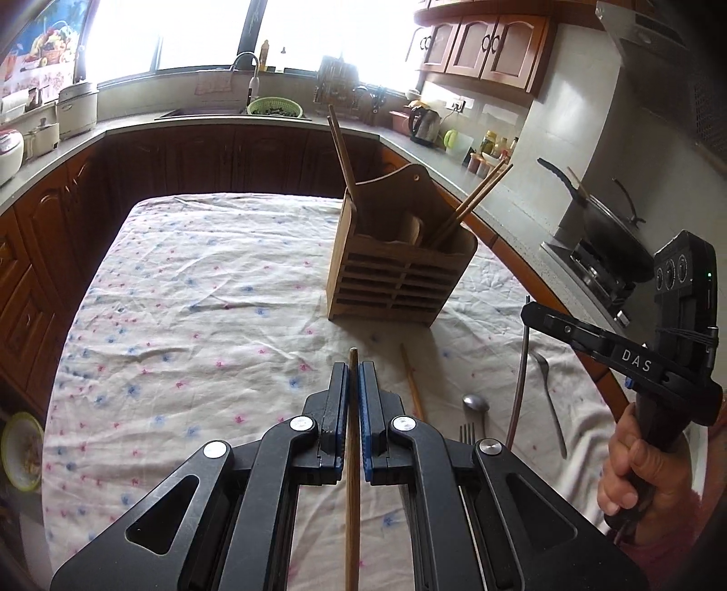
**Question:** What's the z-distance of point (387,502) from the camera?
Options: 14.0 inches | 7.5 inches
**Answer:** 7.5 inches

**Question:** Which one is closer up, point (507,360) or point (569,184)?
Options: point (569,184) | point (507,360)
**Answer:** point (507,360)

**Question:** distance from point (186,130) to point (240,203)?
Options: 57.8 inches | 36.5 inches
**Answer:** 36.5 inches

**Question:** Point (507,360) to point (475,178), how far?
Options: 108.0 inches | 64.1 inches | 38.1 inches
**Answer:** 38.1 inches

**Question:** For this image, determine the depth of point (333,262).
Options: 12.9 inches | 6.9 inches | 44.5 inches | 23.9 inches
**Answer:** 12.9 inches

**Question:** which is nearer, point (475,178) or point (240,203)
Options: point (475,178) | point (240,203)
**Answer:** point (240,203)

